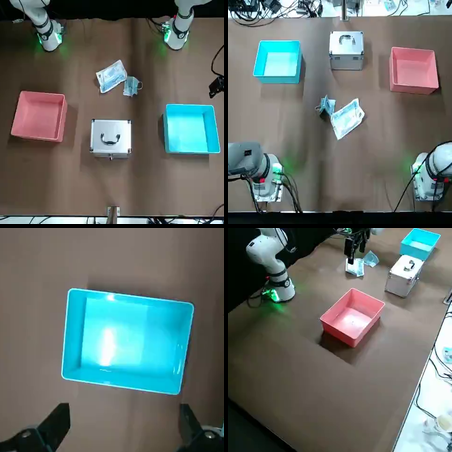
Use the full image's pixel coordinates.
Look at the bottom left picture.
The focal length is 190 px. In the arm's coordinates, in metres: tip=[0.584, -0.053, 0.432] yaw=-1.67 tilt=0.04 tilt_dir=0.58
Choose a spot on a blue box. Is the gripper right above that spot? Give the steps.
Blue box: at (127, 340)
Where the gripper would land: (138, 349)
Offset right in the image ≈ -0.033 m
Offset up in the image ≈ 0.027 m
Image right, in the arm's axes = (cos(yaw), sin(yaw)) = (cos(-1.67), sin(-1.67)) = (-0.099, -0.995)
Image up, in the arm's axes = (-sin(yaw), cos(yaw)) = (0.995, -0.099)
Move = offset right × image right + offset up × image up = -0.033 × (-0.099, -0.995) + 0.027 × (0.995, -0.099) = (0.030, 0.030) m
Goal = tip + move = (0.584, -0.053) + (0.030, 0.030) = (0.614, -0.023) m
Distance to move = √(0.030² + 0.030²) = 0.042 m
Lined up (within 0.02 m)? 0.042 ≥ 0.02, so no
